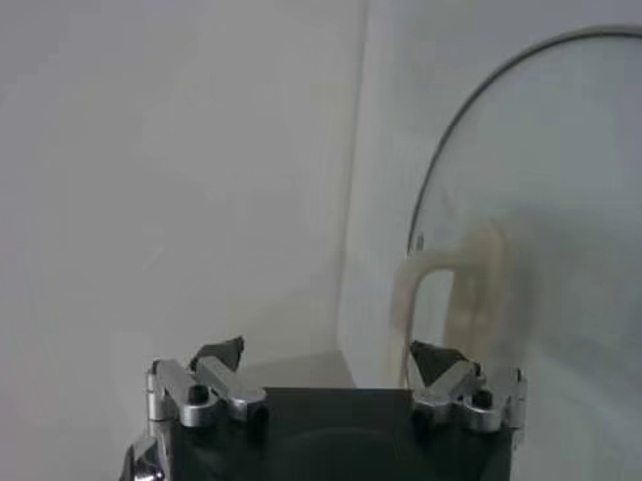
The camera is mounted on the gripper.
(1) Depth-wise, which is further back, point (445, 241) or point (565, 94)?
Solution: point (445, 241)
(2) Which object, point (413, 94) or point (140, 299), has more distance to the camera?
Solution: point (140, 299)
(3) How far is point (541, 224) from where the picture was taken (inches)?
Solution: approx. 8.6 in
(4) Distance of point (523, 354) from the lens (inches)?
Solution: approx. 9.2 in
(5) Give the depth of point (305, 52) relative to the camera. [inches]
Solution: approx. 19.8 in
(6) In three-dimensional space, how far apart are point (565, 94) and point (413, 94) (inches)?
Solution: approx. 6.9 in
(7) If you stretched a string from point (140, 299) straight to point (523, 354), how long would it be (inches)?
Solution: approx. 19.2 in
